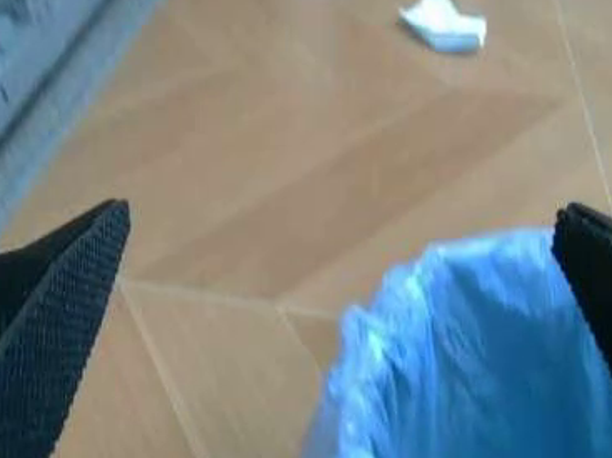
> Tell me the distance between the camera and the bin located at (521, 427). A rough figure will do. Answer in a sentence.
I'd estimate 370 millimeters.
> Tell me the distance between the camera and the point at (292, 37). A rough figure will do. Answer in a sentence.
I'd estimate 987 millimeters.
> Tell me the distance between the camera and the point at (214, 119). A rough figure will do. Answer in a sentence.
I'd estimate 840 millimeters.
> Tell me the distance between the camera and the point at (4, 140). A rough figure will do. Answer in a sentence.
I'd estimate 824 millimeters.
